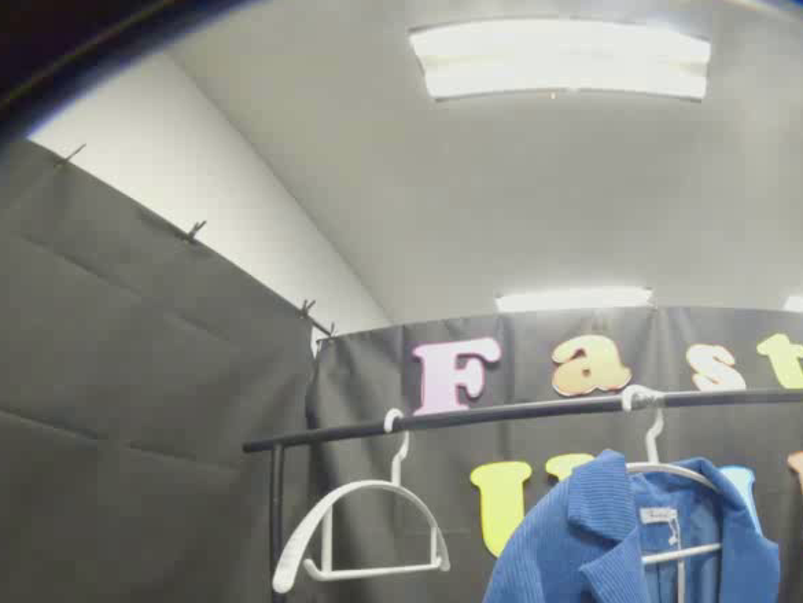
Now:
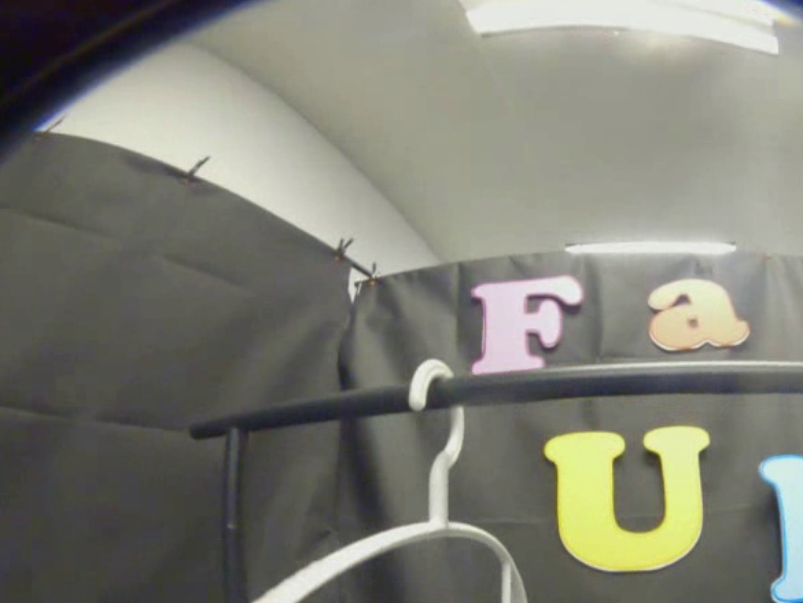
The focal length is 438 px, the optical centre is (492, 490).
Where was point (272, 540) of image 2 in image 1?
[256, 557]
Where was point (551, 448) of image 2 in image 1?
[475, 475]
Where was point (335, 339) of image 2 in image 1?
[303, 390]
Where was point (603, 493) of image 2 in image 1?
[516, 508]
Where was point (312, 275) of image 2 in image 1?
[283, 333]
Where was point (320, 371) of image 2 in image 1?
[292, 416]
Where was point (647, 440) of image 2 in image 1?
[548, 465]
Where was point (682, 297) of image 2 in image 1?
[580, 351]
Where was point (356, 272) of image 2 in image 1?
[317, 331]
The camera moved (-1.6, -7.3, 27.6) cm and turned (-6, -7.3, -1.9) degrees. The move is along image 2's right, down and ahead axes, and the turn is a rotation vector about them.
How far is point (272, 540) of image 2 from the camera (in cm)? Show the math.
In image 1: (256, 557)
Lens distortion: too large to triangulate
Depth ≈ 79.7 cm
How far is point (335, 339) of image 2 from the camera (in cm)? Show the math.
In image 1: (303, 390)
Lens distortion: too large to triangulate
Depth ≈ 103.3 cm
